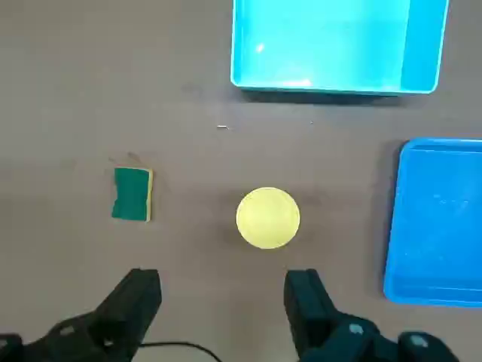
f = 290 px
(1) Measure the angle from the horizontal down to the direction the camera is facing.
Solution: 81 degrees
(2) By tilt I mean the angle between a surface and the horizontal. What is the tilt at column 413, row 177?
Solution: 1 degree
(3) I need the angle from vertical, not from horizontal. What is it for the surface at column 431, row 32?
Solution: 6 degrees
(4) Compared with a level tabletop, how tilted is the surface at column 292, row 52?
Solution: 0 degrees
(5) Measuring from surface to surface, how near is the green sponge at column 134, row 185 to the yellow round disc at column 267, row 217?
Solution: 7 in
